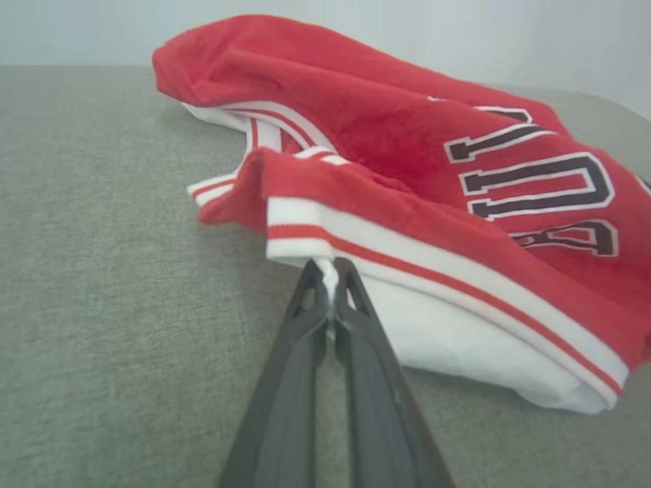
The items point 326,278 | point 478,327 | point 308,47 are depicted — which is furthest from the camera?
point 308,47

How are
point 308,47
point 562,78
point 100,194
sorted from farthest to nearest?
point 562,78
point 308,47
point 100,194

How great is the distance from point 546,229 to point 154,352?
0.173 metres

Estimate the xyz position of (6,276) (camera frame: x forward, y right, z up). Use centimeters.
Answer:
(11.7, -12.2, -1.2)

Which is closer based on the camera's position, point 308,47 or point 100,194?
point 100,194

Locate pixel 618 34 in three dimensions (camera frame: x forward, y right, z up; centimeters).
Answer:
(66.0, 59.4, 42.7)

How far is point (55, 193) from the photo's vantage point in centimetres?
14.8

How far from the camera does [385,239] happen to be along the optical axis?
116 mm

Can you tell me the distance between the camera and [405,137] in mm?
166

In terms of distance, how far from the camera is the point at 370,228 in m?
0.114

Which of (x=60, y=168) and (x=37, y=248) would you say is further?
(x=60, y=168)

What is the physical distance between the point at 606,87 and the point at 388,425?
1.013 meters

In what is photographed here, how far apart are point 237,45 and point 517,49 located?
646 millimetres

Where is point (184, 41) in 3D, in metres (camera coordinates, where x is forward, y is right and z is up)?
(0.173, -0.075, 0.108)

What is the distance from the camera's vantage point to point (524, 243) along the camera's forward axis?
157mm

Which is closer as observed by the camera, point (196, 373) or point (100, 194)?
point (196, 373)

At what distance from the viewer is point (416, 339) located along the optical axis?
112 millimetres

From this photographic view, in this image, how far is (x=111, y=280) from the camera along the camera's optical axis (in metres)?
0.124

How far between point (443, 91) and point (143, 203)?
0.162 m

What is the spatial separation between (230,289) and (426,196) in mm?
107

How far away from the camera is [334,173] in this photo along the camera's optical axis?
11.0 centimetres

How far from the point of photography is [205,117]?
208mm

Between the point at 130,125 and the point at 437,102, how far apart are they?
0.580 ft
